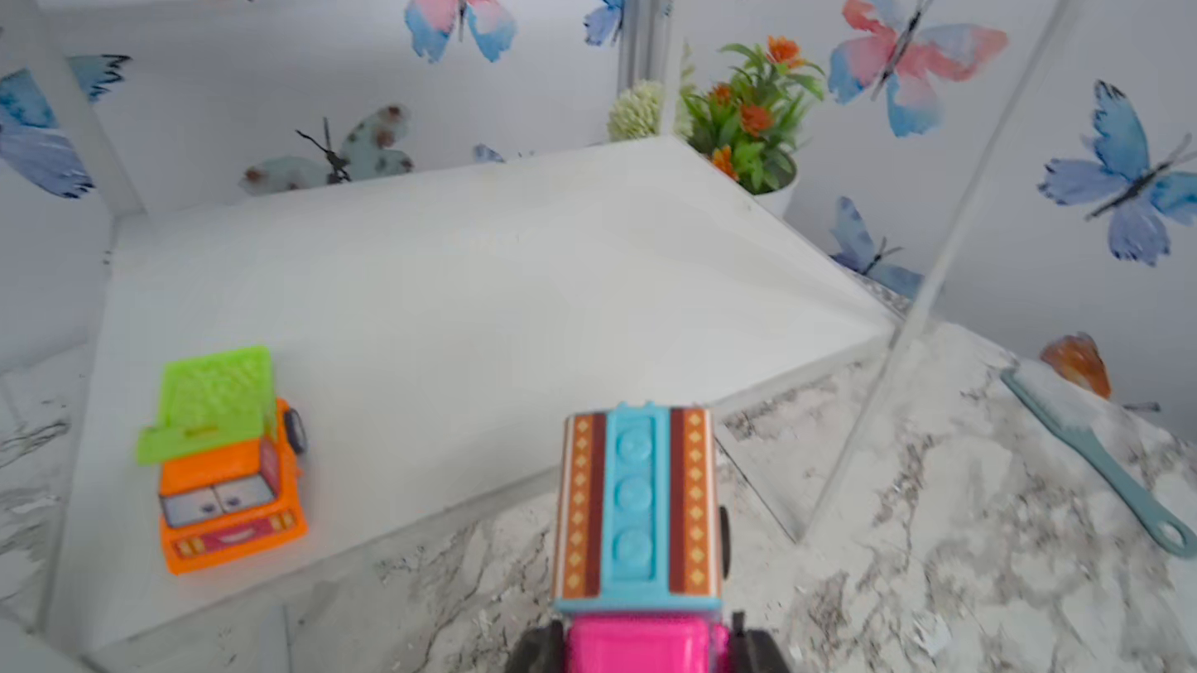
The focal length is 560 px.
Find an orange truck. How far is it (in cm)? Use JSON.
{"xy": [228, 439], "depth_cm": 13.4}
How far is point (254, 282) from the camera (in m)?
0.218
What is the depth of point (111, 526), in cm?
14.5
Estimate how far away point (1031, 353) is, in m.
0.553
